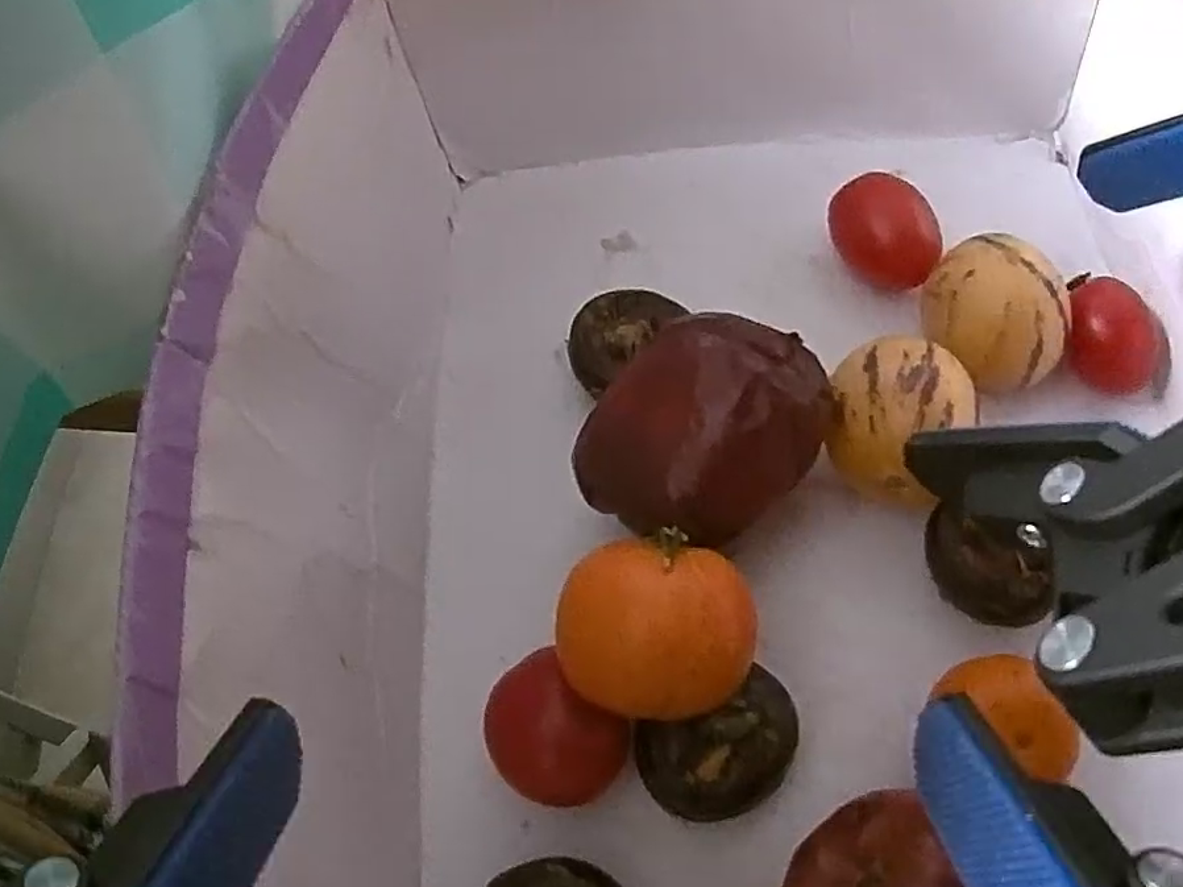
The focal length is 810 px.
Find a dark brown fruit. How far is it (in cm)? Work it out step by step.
Position in the image: (717, 742)
Edge pixels: (648, 791), (797, 715)
Apparent size = √((797 − 648)² + (791 − 715)²) = 167 px
Actual size ≈ 4.2 cm
Distance = focal length × actual size / apparent size = 810 × 4.2 / 167 = 20.4 cm
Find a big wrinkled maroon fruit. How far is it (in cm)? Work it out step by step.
Position in the image: (704, 429)
Edge pixels: (619, 520), (797, 336)
Apparent size = √((797 − 619)² + (520 − 336)²) = 256 px
Actual size ≈ 6.3 cm
Distance = focal length × actual size / apparent size = 810 × 6.3 / 256 = 19.9 cm
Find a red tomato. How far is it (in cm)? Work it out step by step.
Position in the image: (556, 725)
Edge pixels: (495, 684), (605, 789)
Apparent size = √((605 − 495)² + (789 − 684)²) = 152 px
Actual size ≈ 3.8 cm
Distance = focal length × actual size / apparent size = 810 × 3.8 / 152 = 20.2 cm
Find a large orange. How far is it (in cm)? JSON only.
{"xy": [658, 630], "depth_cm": 17.2}
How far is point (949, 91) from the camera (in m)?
0.26
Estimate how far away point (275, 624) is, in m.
0.17
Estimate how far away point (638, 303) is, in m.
0.24
